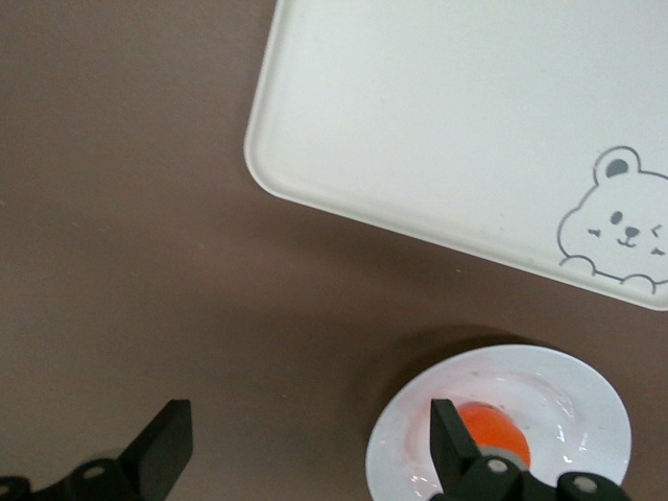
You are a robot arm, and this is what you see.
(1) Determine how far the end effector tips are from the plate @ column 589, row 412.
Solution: 29.1 centimeters
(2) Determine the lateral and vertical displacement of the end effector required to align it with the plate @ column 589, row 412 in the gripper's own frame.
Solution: 22.2 centimeters to the right; 8.6 centimeters down
